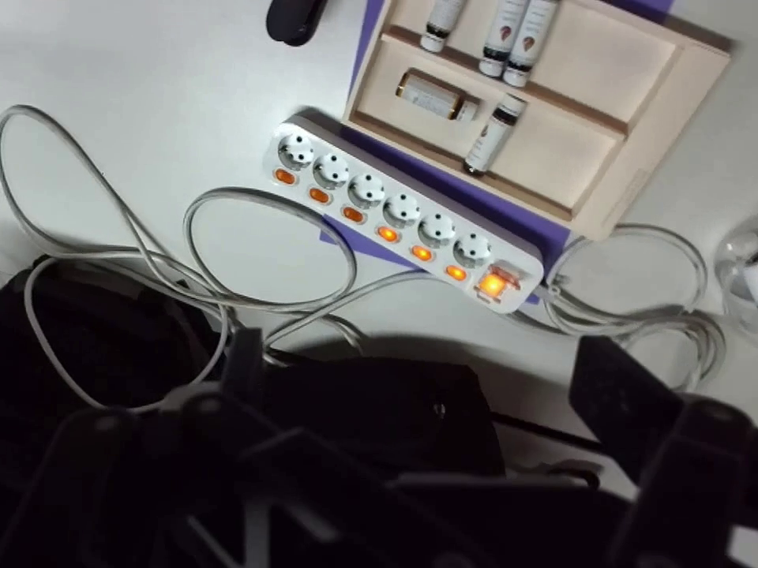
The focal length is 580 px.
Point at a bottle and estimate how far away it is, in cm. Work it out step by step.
Position in the image: (486, 147)
Opposite edges: (469, 174), (516, 98)
Apparent span = √((516 − 469)² + (174 − 98)²) = 89 px
True span ≈ 8.2 cm
Depth = focal length × true span / apparent span = 580 × 8.2 / 89 = 53.4 cm
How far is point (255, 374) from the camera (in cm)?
13.5
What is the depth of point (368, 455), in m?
0.565
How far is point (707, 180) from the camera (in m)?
0.549
